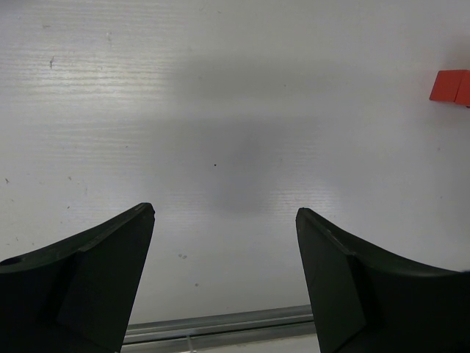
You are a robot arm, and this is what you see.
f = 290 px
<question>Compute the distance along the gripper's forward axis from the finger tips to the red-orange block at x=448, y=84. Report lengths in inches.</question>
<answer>Still 6.7 inches.</answer>
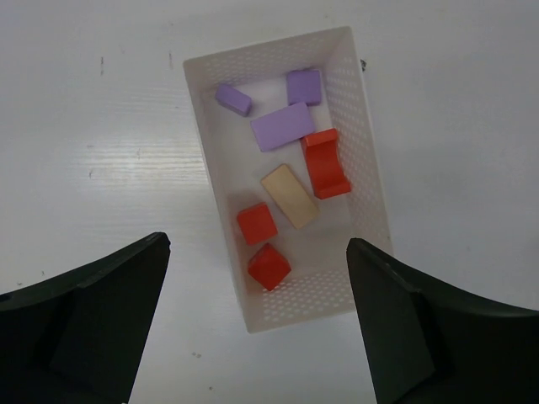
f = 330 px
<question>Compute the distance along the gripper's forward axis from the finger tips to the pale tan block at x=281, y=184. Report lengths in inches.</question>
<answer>Still 5.1 inches.</answer>
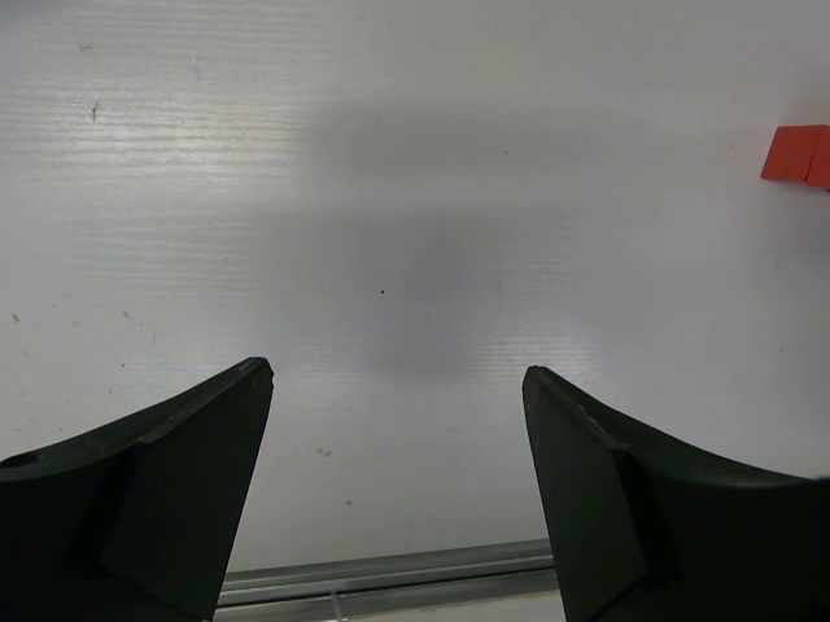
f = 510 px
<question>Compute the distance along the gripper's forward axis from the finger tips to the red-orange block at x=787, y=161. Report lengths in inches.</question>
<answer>Still 6.6 inches.</answer>
